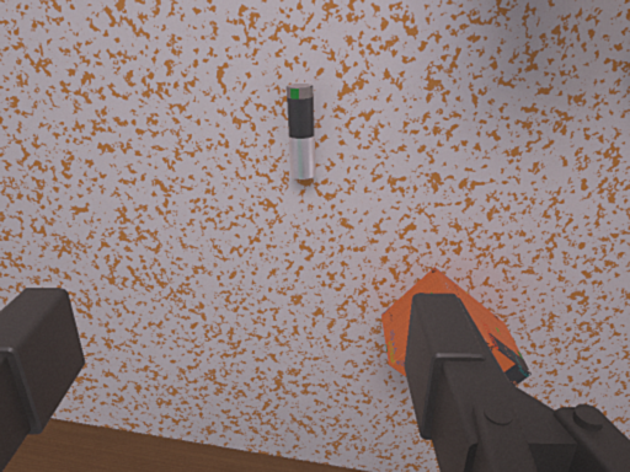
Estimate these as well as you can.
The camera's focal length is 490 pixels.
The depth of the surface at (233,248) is 31 cm.
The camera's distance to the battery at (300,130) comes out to 26 cm.
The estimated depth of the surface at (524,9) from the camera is 25 cm.
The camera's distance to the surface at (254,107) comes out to 27 cm.
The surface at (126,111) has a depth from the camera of 27 cm.
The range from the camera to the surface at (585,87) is 26 cm.
